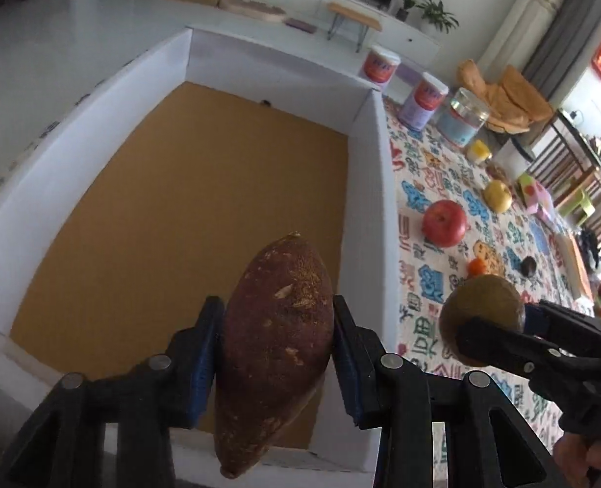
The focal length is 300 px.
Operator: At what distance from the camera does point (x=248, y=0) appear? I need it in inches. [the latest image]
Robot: about 80.3 inches
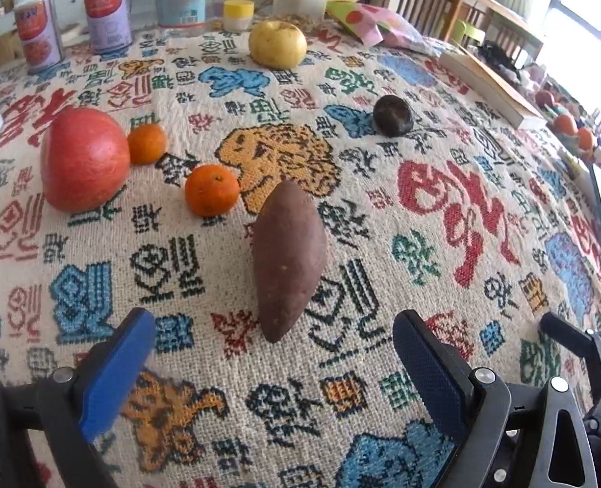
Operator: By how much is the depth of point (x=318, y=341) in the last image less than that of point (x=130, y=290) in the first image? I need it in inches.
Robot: 3.3 inches
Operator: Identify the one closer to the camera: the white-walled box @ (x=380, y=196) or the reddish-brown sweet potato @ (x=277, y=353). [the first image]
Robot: the reddish-brown sweet potato
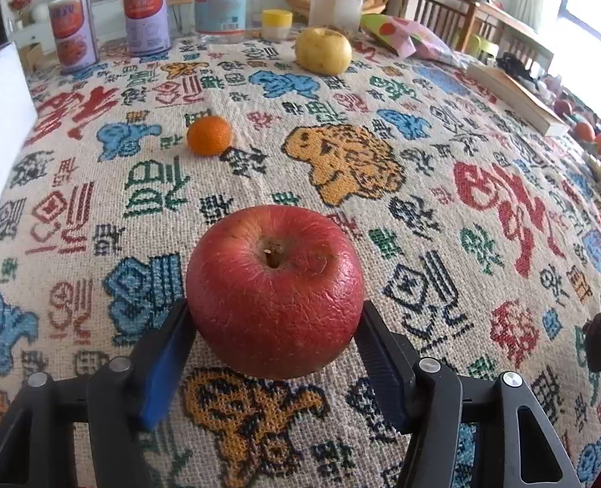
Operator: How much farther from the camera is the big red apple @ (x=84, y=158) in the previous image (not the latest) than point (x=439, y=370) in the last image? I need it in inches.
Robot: 2.1 inches
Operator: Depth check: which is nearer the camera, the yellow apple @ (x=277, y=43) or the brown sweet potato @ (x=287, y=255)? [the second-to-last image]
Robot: the brown sweet potato
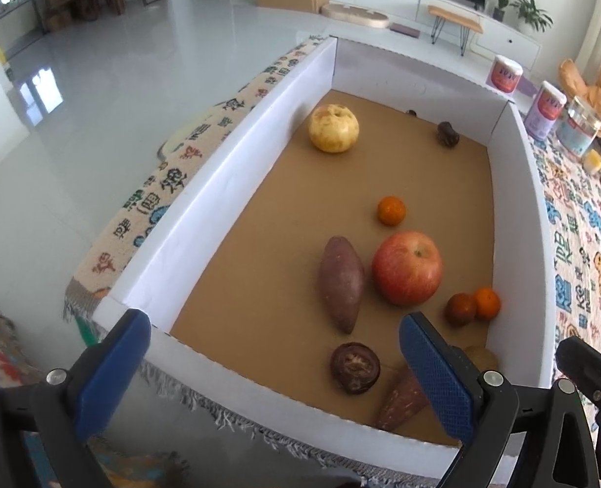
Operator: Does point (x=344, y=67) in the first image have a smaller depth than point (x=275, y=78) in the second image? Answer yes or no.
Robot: no
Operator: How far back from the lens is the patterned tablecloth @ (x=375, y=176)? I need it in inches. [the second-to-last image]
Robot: about 8.2 inches
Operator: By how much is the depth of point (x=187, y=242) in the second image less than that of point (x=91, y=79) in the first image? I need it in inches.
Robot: 37.3 inches
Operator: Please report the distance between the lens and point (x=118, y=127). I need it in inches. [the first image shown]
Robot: about 11.1 inches
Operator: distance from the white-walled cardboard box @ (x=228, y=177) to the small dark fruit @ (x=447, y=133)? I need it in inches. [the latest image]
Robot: about 12.9 inches
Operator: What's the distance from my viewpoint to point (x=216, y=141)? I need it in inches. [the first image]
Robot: about 14.3 inches
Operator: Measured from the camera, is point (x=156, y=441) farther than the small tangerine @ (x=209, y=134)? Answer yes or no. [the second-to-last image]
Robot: no
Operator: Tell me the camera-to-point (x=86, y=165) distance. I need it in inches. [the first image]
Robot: about 9.6 inches
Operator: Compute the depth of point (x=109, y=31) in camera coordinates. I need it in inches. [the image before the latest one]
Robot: about 64.9 inches
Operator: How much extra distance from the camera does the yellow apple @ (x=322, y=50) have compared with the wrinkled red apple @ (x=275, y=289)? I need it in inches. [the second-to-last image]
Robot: about 7.6 inches
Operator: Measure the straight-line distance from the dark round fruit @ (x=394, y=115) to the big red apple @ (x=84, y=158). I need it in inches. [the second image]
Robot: about 9.8 inches
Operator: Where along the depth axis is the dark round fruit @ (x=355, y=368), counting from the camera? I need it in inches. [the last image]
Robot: about 8.7 inches
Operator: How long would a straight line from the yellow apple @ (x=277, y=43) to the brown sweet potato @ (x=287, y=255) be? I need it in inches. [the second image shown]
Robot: about 9.9 inches
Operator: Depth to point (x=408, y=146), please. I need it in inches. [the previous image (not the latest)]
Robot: about 9.3 inches
